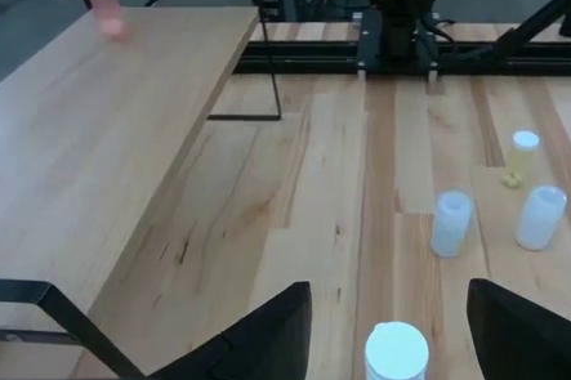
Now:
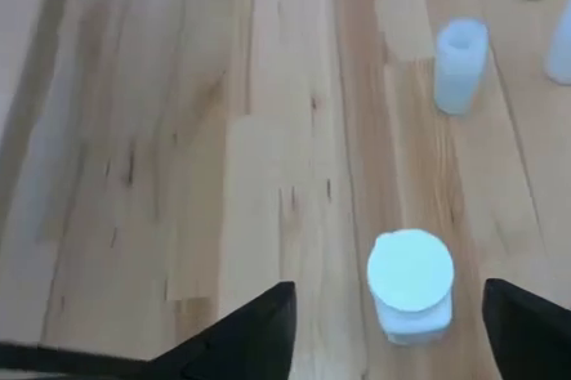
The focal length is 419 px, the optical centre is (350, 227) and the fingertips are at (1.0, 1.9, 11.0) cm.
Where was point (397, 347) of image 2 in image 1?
out of view
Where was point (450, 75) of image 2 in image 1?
[444, 227]
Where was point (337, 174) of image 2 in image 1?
[347, 285]
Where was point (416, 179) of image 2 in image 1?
[409, 299]
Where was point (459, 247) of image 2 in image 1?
[436, 354]
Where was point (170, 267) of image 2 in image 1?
[199, 332]
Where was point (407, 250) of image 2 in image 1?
[397, 335]
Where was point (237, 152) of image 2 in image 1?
[272, 254]
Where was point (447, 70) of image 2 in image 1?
[442, 224]
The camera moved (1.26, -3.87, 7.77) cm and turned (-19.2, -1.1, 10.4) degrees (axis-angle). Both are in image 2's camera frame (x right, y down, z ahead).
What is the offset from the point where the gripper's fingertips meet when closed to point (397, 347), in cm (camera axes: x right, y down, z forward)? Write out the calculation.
In image 1: out of view, so can't triangulate
Estimated depth ≈ 25.9 cm
Right of the camera = (x − centre x) × depth / focal length = (397 − 350) × 25.9 / 419 = 2.9 cm
Down from the camera = (y − centre y) × depth / focal length = (347 − 227) × 25.9 / 419 = 7.4 cm
From the fingertips = (right, down, depth) − fingertips = (2.9, 7.4, 25.9) − (1.0, 1.9, 11.0) = (1.9, 5.5, 14.9) cm
Would closing now pinch that exact spot? no
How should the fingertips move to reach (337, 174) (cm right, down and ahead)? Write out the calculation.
In image 1: (347, 285)
Lens distortion: small
With the camera's turn undone = (347, 285) rotated by (19.2, 1.1, -10.4) degrees = (353, 143)
Shift in y = 143 − 174 = -31 px
Pixels from centre = 143 − 227 = -84 px
Depth = (focal length × move down − pixels from centre × move ahead) / shift = (419 × (-3.87) − (-84) × 7.77) / (-31) = (-1621.53 − (-652.68)) / (-31) = -968.85 / (-31) = 31.3 cm
Right of the camera = (x − centre x) × depth / focal length = (337 − 350) × 31.3 / 419 = -1.0 cm
Down from the camera = (y − centre y) × depth / focal length = (174 − 227) × 31.3 / 419 = -4.0 cm
From the fingertips = (right, down, depth) − fingertips = (-1.0, -4.0, 31.3) − (1.0, 1.9, 11.0) = (-2.0, -5.9, 20.3) cm
Would closing now pinch that exact spot? no
